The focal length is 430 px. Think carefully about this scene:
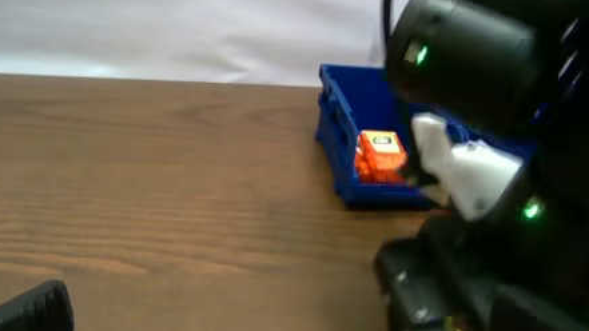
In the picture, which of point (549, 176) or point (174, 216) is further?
point (174, 216)

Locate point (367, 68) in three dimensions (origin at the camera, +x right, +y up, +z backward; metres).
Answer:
(0.082, 0.109, -0.490)

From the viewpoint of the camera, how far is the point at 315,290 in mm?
321

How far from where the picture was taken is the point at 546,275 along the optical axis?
0.191 metres

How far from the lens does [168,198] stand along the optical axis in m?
0.388

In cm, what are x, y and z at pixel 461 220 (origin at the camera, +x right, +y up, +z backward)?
(8.7, -2.9, -23.2)

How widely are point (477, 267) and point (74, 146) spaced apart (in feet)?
1.296

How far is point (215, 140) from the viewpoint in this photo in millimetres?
481

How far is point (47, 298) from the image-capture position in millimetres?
89

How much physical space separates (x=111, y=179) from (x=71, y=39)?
26.8 centimetres

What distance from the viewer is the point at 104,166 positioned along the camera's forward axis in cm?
41.7

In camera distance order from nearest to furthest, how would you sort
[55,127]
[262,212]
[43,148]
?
[262,212], [43,148], [55,127]

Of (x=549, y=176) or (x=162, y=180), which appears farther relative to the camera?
(x=162, y=180)

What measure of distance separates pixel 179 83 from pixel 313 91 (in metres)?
0.190

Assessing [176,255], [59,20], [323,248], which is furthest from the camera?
[59,20]

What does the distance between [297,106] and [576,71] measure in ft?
1.422

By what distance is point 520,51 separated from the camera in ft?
0.506

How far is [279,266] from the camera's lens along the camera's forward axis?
33.7 cm

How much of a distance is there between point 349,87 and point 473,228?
300 mm

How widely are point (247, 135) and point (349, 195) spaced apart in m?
0.161

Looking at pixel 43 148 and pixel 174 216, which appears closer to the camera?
pixel 174 216

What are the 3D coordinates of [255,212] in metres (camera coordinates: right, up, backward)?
(-0.035, -0.042, -0.386)

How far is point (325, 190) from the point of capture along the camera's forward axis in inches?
16.78
